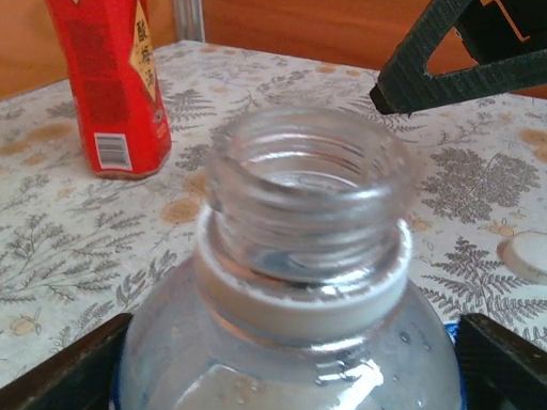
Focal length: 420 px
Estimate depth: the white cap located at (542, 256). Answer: 0.245 m
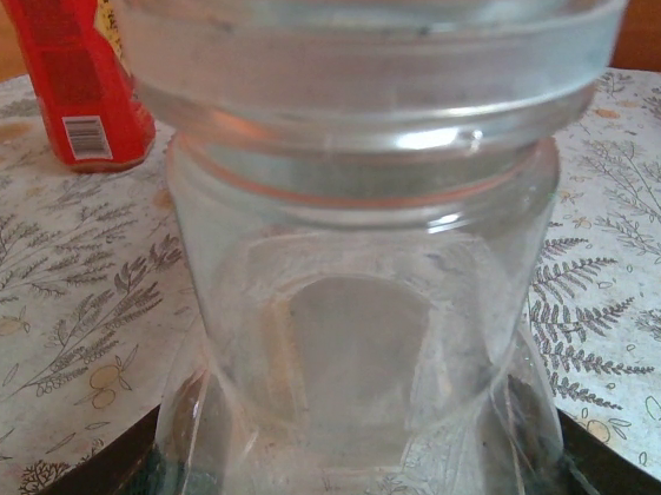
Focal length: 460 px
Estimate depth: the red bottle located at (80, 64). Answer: 0.282 m
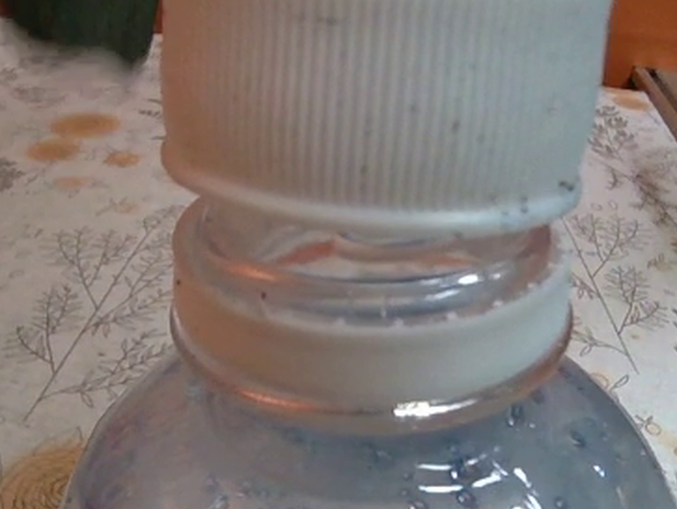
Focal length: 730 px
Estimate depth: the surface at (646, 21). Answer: 0.618 m
